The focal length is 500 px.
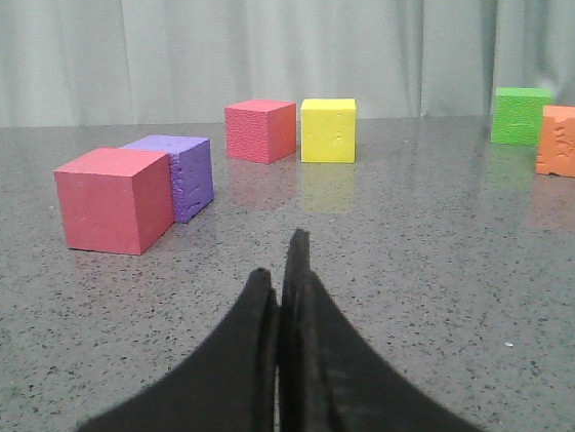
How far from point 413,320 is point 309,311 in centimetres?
20.9

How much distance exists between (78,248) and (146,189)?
70 millimetres

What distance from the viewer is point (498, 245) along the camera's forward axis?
0.366 m

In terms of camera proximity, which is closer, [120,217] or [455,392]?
[455,392]

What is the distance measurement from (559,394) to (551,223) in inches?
8.06

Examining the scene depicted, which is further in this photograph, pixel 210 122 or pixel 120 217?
pixel 210 122

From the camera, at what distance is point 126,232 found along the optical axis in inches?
14.19

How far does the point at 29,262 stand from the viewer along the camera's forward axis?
0.363 metres

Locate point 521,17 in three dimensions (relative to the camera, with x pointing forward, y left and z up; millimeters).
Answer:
(719, -338, 286)

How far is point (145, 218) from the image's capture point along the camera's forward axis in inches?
14.43

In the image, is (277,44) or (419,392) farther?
(277,44)

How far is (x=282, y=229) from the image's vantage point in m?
0.401

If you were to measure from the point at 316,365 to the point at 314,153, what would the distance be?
49.6 cm

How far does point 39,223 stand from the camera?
1.400ft

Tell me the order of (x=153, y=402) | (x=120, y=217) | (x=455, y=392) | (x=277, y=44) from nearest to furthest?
(x=153, y=402) → (x=455, y=392) → (x=120, y=217) → (x=277, y=44)

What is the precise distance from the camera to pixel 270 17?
0.729m

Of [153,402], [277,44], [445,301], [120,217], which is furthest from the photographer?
[277,44]

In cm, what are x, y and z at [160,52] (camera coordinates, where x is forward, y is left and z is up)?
(73.7, 18.8, 24.1)

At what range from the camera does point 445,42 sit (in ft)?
2.390

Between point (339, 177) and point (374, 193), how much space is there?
2.29 inches

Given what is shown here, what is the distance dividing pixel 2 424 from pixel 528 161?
52.6 centimetres

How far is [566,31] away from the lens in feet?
2.408

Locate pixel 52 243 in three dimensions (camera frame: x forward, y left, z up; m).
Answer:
(0.388, 0.179, -0.021)
